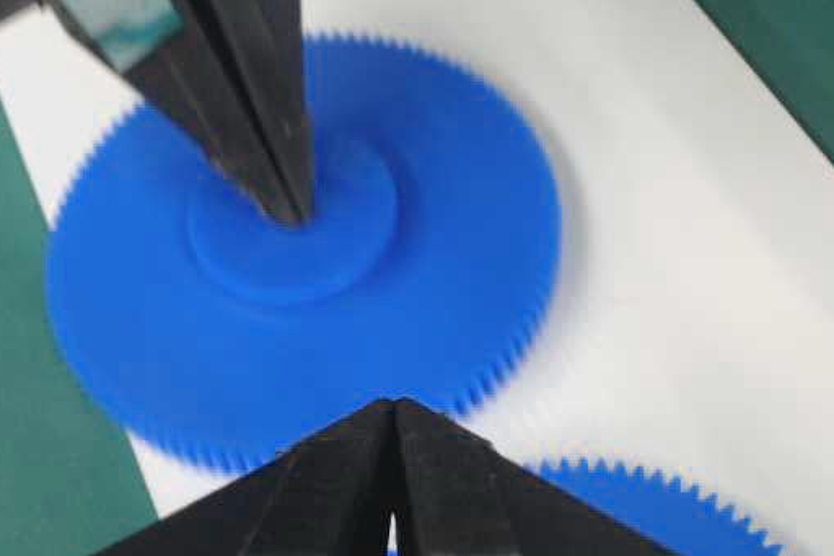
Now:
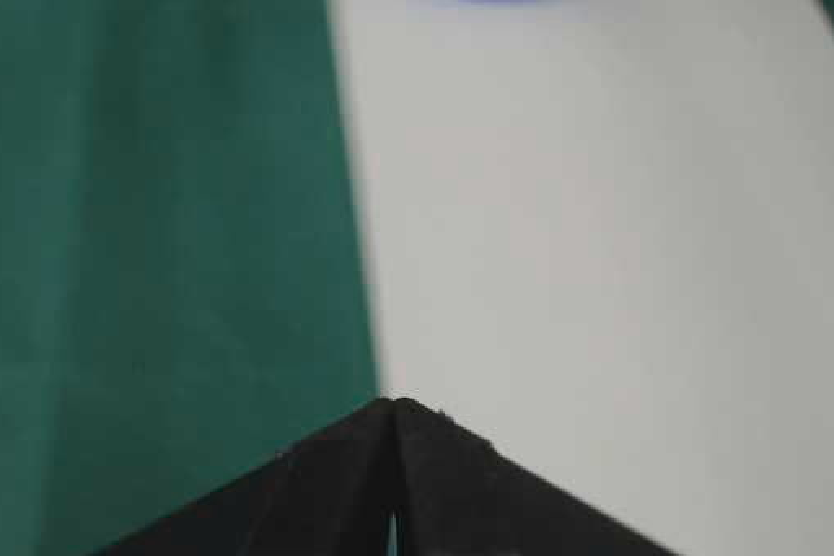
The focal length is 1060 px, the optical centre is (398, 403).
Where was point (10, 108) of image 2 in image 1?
out of view
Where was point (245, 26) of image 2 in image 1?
out of view
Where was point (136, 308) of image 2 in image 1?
out of view
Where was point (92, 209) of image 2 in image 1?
out of view
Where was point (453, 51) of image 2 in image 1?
out of view
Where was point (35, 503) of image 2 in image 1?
out of view
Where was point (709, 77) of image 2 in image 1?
out of view
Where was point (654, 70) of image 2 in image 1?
out of view
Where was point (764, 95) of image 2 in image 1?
out of view
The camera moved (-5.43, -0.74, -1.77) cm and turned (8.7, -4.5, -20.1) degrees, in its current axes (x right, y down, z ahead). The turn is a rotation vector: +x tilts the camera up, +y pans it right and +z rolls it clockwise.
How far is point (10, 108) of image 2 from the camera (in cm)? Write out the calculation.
In image 1: out of view, so can't triangulate
Depth ≈ 43.9 cm
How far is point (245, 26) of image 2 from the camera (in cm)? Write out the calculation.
In image 1: out of view, so can't triangulate
Depth ≈ 46.1 cm
